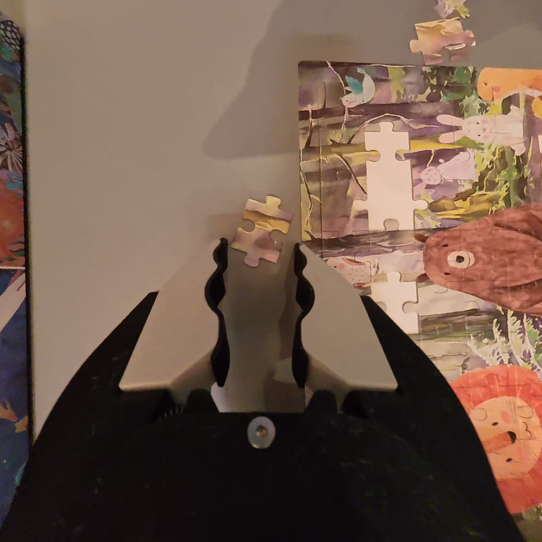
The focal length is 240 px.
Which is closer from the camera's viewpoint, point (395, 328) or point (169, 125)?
point (395, 328)

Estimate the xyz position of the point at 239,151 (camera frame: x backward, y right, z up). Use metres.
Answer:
(-0.156, -0.021, 0.078)

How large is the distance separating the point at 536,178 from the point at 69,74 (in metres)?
0.320

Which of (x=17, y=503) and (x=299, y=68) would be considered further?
(x=299, y=68)

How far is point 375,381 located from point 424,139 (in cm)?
17.4

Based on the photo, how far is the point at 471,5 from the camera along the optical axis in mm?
175

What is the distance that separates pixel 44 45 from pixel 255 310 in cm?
21.7

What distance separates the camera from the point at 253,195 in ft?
0.508

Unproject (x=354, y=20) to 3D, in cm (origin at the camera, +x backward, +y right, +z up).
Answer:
(-16.7, 5.8, 17.4)

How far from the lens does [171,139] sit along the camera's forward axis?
0.152 metres

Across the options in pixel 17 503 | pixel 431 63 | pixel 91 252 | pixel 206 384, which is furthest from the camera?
pixel 431 63

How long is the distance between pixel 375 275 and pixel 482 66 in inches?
6.71

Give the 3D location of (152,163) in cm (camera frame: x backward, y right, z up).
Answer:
(-15.0, -7.6, 6.8)

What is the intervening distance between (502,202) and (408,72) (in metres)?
0.110

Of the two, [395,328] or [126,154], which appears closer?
[395,328]

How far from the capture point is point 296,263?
0.452 ft

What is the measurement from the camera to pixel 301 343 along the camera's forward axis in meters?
0.075

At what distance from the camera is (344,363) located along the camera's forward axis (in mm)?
69

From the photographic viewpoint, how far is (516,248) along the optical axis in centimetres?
16.7

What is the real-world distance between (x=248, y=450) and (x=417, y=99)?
22.2 cm

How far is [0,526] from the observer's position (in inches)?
4.62

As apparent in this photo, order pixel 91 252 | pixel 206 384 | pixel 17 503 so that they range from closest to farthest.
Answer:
pixel 17 503
pixel 206 384
pixel 91 252

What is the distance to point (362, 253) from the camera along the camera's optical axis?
0.158 m
